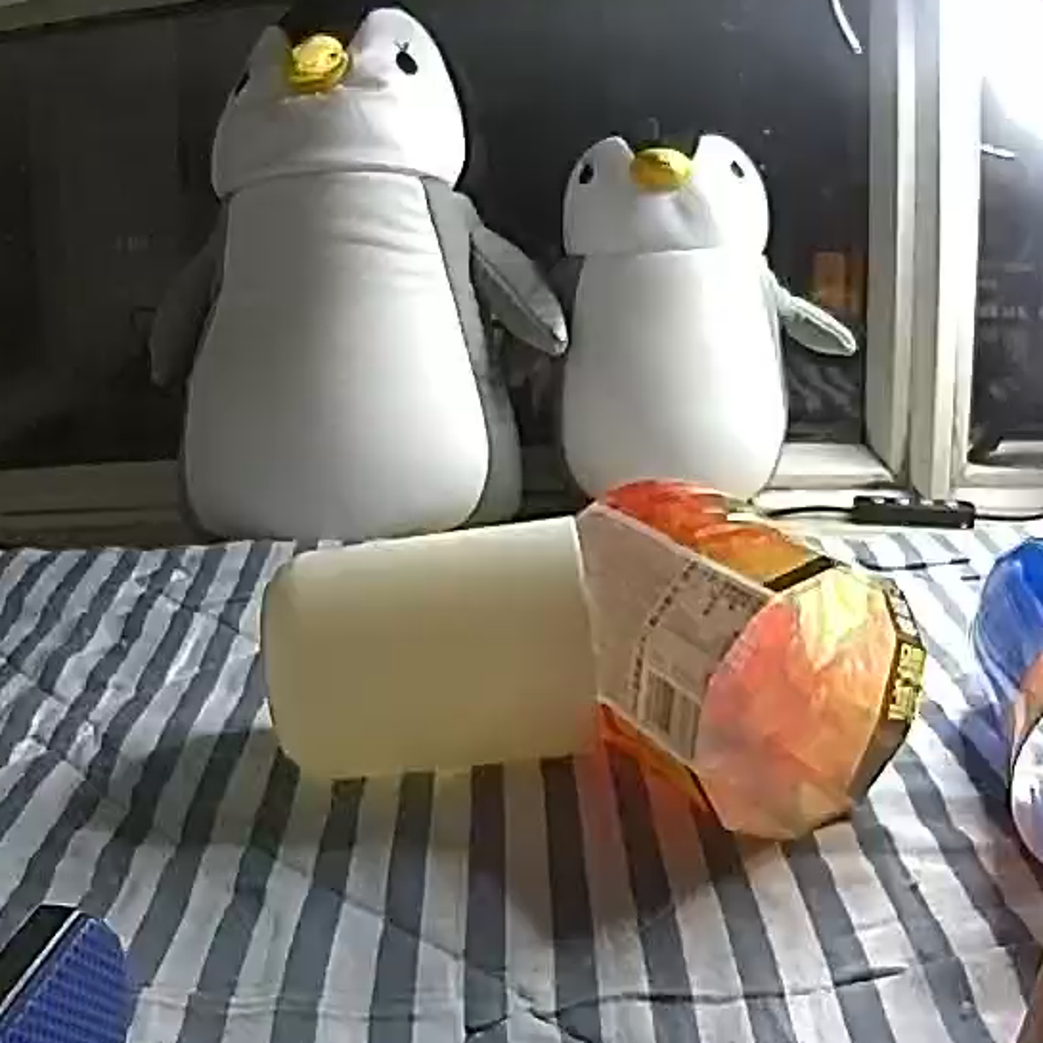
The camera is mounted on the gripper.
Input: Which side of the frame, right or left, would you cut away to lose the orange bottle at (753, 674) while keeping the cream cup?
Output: right
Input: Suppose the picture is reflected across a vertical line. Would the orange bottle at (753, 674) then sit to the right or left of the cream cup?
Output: left
